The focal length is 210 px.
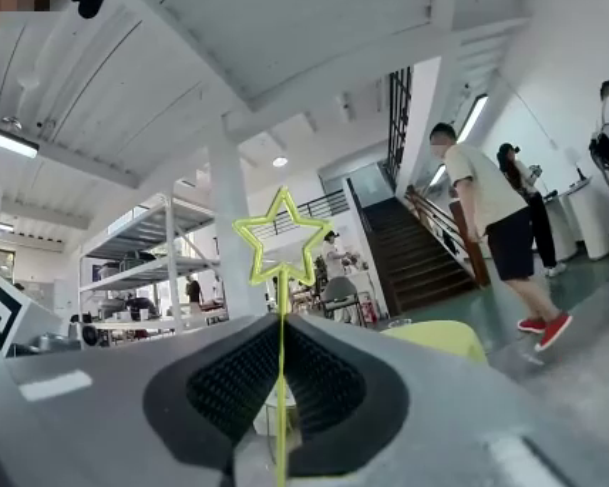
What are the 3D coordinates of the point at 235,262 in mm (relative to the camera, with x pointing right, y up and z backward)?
(-513, -152, -1574)

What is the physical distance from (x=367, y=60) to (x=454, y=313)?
2.72 m

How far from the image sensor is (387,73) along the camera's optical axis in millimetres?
1515

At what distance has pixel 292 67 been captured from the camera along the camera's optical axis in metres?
1.50

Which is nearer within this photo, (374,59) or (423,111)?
(374,59)

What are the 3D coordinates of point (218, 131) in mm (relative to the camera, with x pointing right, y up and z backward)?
(-842, 1082, -1825)

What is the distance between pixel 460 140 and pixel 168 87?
156.69 inches

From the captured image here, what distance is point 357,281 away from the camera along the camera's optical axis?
323.2 cm

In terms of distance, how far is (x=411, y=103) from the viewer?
2.49 meters

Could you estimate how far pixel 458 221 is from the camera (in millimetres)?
2739

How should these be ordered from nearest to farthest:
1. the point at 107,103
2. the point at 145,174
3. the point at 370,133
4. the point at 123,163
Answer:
the point at 107,103 < the point at 123,163 < the point at 145,174 < the point at 370,133

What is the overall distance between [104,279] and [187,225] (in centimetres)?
96.9

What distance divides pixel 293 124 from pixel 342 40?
19.598 ft

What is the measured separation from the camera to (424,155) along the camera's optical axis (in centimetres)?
345.9

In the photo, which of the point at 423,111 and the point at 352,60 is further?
the point at 423,111

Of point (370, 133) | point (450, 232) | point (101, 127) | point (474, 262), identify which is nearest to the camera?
point (101, 127)

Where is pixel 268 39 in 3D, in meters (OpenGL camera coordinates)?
(-0.253, 1.544, -1.189)

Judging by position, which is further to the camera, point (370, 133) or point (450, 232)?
point (370, 133)

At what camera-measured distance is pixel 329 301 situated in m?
2.85

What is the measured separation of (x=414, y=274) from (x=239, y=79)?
3.66m

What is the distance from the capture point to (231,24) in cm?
99.8

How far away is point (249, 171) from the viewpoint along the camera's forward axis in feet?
27.53

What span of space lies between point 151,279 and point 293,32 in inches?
102.12
